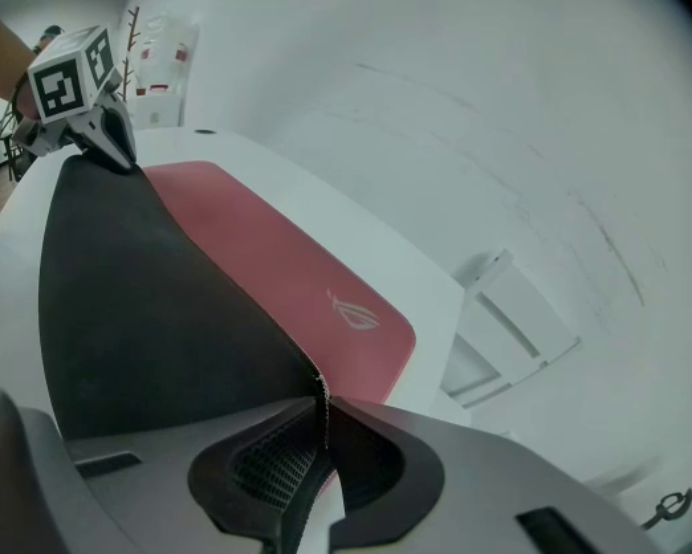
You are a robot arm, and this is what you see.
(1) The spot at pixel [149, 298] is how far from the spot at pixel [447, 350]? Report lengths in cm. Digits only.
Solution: 29.2
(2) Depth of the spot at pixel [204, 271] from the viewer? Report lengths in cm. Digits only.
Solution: 13.8
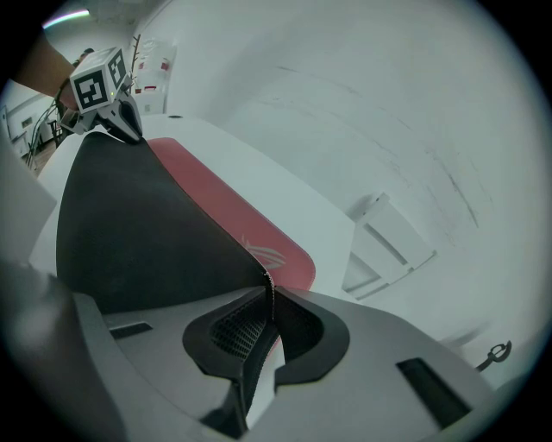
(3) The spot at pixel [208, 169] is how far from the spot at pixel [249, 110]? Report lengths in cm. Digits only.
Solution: 47.2
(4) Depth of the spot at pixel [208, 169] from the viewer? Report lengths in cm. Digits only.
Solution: 20.9
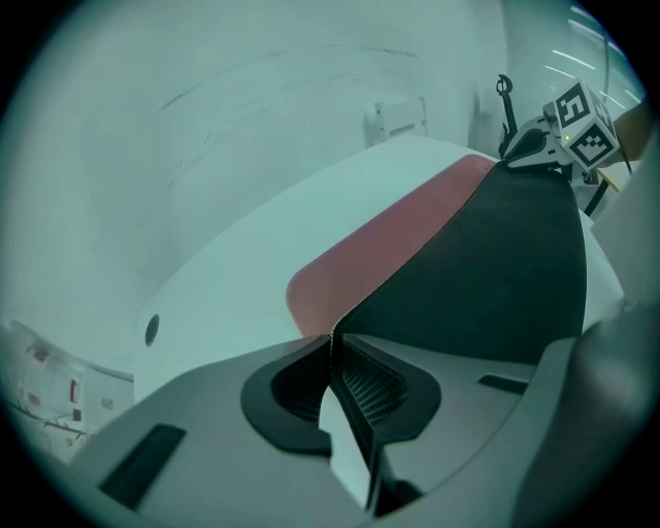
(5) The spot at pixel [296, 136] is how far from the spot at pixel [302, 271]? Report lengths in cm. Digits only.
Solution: 43.2
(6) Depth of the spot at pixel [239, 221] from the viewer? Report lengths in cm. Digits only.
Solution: 28.2
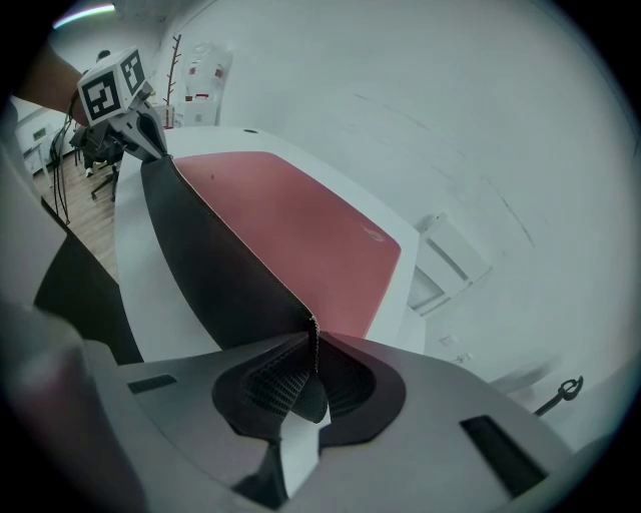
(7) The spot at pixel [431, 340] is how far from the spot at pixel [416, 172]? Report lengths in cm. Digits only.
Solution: 99.2
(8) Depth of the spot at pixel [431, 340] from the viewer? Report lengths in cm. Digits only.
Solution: 78.6
